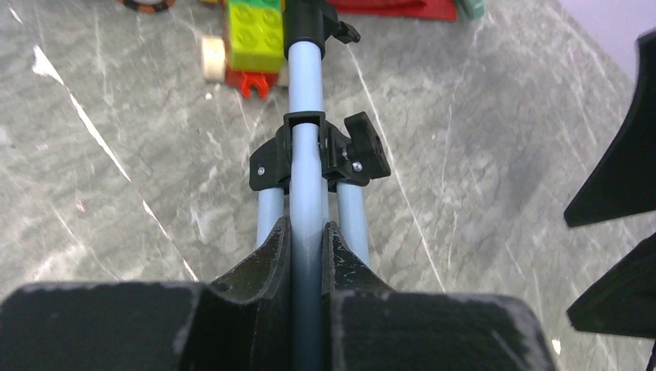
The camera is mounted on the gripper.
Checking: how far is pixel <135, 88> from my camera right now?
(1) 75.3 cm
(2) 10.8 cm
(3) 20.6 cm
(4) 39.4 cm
3
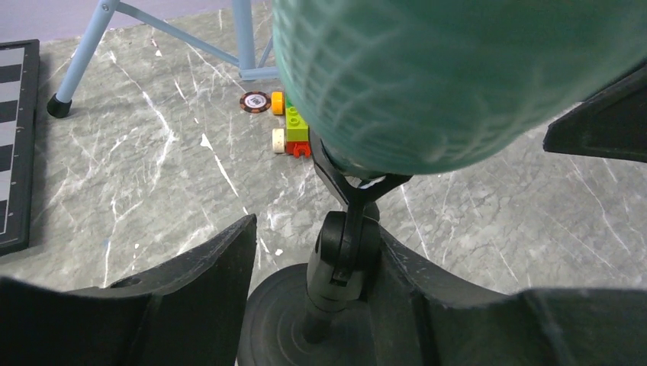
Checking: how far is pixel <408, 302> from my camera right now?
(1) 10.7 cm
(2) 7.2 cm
2
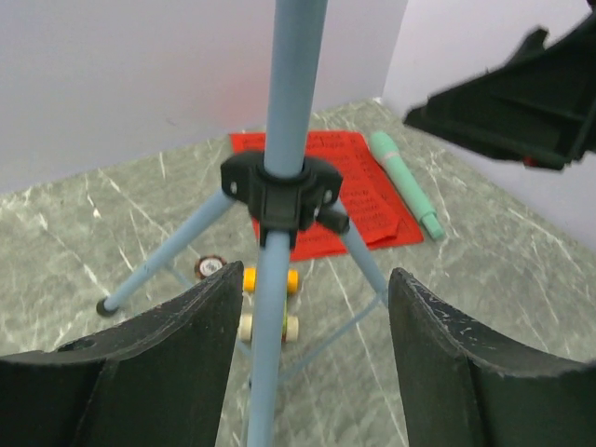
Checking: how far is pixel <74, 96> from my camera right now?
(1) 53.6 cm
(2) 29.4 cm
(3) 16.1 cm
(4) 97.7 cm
1
